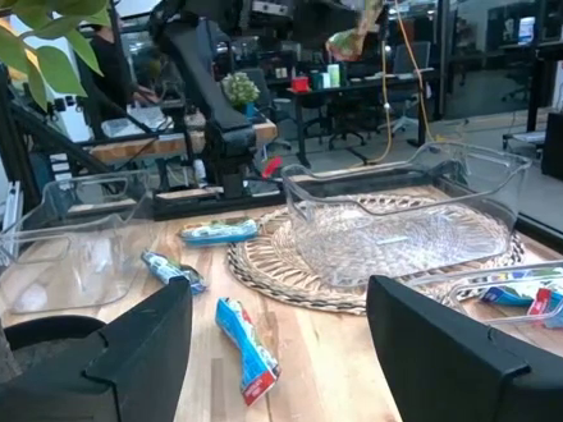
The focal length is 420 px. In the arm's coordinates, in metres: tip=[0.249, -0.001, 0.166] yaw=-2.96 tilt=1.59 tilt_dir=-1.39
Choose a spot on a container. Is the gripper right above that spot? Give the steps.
Container: at (559, 288)
Spot straight below the gripper: below the picture
Gap right in the picture ≈ 0.255 m
Gap up in the picture ≈ 0.247 m
Picture right, in the arm's axes = (cos(yaw), sin(yaw)) = (cos(-2.96), sin(-2.96)) = (-0.984, -0.181)
Picture up, in the arm's axes = (-sin(yaw), cos(yaw)) = (0.181, -0.984)
Move = gap right · picture right + gap up · picture up = 0.255 · (-0.984, -0.181) + 0.247 · (0.181, -0.984) = (-0.206, -0.289) m
Target = tip + move = (0.249, -0.001) + (-0.206, -0.289) = (0.043, -0.290) m
Length of the move = √((-0.206)² + (-0.289)²) = 0.355 m
Lined up (within 0.02 m)? 0.355 ≥ 0.02, so no
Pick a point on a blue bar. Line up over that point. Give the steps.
Blue bar: at (248, 344)
Spot straight below the gripper: below the picture
Gap right in the picture ≈ -0.034 m
Gap up in the picture ≈ 0.195 m
Picture right, in the arm's axes = (cos(yaw), sin(yaw)) = (cos(-2.96), sin(-2.96)) = (-0.984, -0.181)
Picture up, in the arm's axes = (-sin(yaw), cos(yaw)) = (0.181, -0.984)
Move = gap right · picture right + gap up · picture up = -0.034 · (-0.984, -0.181) + 0.195 · (0.181, -0.984) = (0.069, -0.186) m
Target = tip + move = (0.249, -0.001) + (0.069, -0.186) = (0.318, -0.187) m
Length of the move = √(0.069² + (-0.186)²) = 0.198 m
Already lined up (within 0.02 m)? 0.198 ≥ 0.02, so no
